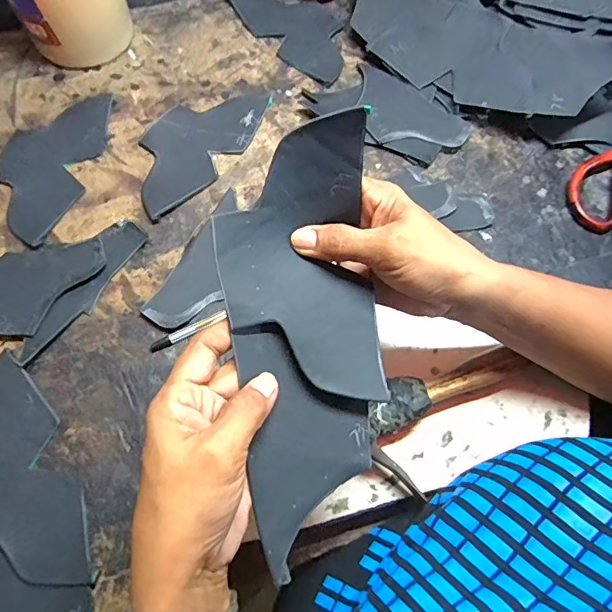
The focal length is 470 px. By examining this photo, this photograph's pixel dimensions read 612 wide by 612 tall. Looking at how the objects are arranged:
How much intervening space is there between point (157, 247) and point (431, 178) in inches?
10.96

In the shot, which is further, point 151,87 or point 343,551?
point 151,87

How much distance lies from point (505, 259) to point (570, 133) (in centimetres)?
16.6

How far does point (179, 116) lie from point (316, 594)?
0.453m

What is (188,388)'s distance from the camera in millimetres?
247

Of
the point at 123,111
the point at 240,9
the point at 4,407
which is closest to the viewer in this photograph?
the point at 4,407

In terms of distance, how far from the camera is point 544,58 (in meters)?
0.466

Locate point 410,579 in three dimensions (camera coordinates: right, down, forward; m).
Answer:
(0.052, 0.135, 0.234)

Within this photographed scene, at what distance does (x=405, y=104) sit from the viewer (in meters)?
0.504

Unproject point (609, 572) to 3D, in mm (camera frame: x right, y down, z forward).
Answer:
(130, 114, 202)

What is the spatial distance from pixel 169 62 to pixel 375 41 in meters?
0.232

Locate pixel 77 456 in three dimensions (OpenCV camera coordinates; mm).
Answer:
(-175, 115, 362)

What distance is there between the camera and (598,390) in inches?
13.51

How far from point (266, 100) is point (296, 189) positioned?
289 mm

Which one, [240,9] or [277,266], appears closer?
[277,266]

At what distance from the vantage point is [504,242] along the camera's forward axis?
45.1cm

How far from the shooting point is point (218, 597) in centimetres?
23.6

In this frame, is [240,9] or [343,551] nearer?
[343,551]

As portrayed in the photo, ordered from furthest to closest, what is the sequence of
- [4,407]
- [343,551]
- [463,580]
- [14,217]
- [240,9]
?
1. [240,9]
2. [14,217]
3. [4,407]
4. [343,551]
5. [463,580]

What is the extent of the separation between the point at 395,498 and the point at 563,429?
0.142 m

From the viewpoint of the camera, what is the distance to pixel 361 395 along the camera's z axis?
0.902 ft

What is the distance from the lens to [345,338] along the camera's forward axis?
284mm

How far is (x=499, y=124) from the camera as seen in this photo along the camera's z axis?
0.507 m
